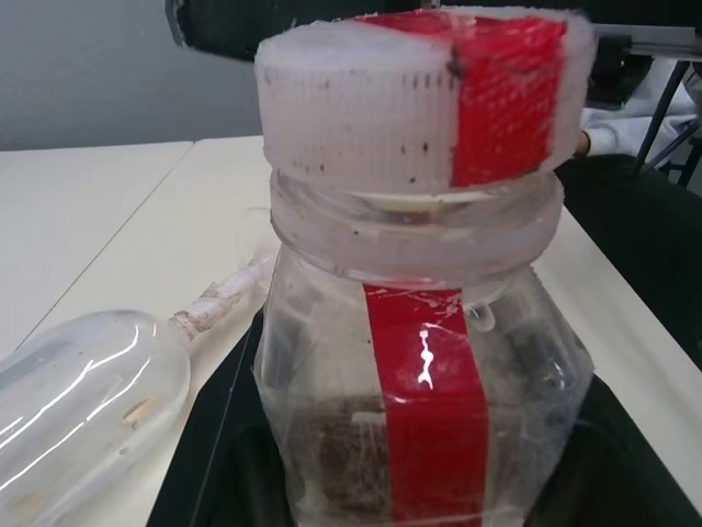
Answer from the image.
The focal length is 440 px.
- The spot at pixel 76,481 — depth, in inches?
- Looking through the camera, the spot at pixel 76,481 is about 6.8in away.
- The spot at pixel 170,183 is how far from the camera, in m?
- The distance between the lens and the spot at pixel 170,183 is 0.448m.
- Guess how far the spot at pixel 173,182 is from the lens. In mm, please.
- From the viewpoint of this photo, the spot at pixel 173,182 is 450mm away.
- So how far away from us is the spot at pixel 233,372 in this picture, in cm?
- The spot at pixel 233,372 has a depth from the camera of 6.7cm.
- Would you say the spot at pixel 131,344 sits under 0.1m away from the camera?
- no
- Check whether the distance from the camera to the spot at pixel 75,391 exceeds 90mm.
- yes
